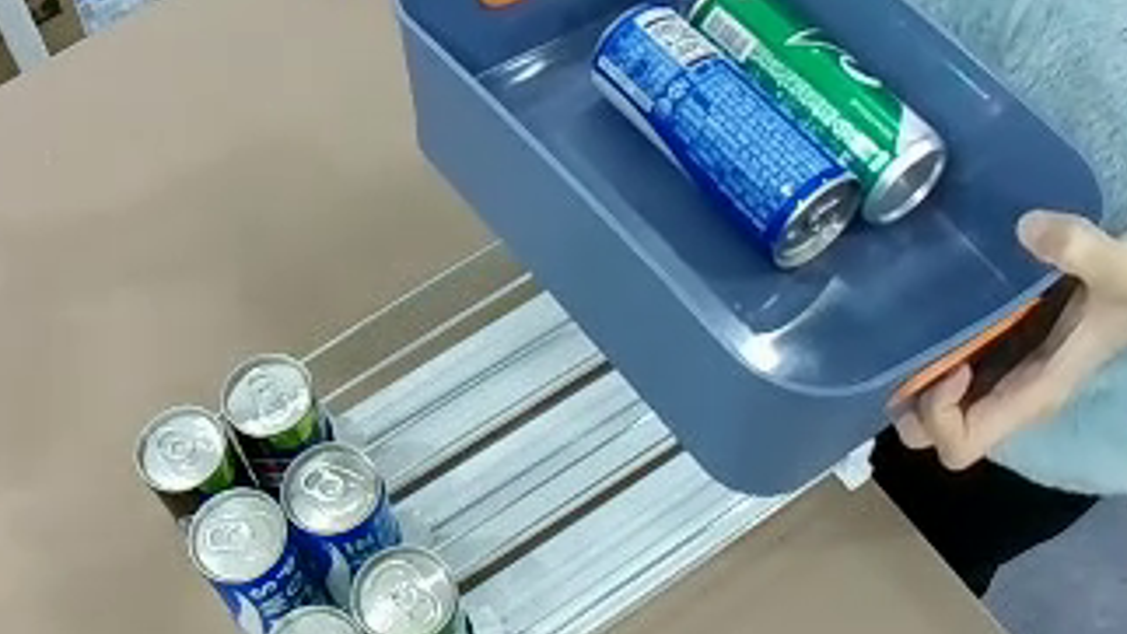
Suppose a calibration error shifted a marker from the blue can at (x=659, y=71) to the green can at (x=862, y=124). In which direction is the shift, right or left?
Right

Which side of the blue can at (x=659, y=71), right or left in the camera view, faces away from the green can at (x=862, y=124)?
Left

